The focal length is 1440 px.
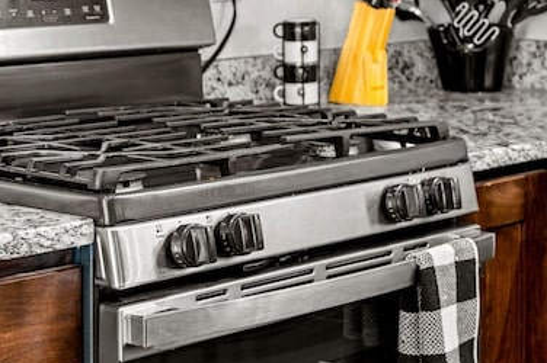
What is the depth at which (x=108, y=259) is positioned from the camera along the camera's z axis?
168cm

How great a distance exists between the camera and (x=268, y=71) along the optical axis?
2.81m

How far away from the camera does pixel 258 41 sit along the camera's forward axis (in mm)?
2813

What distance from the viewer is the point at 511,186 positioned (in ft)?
7.60

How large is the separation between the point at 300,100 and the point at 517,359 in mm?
651

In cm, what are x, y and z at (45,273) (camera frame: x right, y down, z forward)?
(-26, 11, 167)

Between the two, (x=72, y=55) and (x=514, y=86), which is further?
(x=514, y=86)

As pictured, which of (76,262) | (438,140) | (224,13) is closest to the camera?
(76,262)

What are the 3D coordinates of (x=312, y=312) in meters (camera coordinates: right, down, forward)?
(0.05, 0.17, 1.90)

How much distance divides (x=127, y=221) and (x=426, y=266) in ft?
1.63

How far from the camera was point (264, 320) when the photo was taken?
1.80 metres

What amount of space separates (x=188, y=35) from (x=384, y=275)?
72cm

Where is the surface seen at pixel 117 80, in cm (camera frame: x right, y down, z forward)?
(-26, -17, 242)

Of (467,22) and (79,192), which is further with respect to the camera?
(467,22)

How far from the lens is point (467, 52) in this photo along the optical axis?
299 cm

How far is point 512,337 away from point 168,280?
32.2 inches

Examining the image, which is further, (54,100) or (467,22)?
(467,22)

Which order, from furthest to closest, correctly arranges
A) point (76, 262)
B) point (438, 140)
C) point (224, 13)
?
1. point (224, 13)
2. point (438, 140)
3. point (76, 262)

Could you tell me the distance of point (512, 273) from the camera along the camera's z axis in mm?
2362

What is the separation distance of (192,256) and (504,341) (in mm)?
817

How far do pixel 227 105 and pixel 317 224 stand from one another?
2.02 ft

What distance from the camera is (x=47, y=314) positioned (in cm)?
168

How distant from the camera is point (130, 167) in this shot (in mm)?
1738
